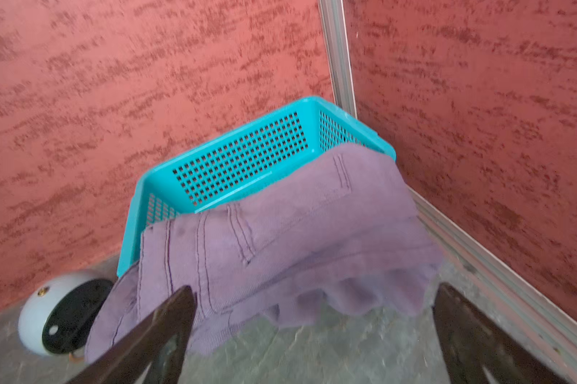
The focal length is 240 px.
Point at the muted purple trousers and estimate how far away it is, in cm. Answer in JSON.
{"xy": [286, 243], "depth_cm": 19.5}
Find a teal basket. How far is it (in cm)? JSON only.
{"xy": [238, 161], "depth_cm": 47.5}
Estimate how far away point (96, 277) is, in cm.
31.8
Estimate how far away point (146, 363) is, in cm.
7.0
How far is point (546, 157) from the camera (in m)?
0.228
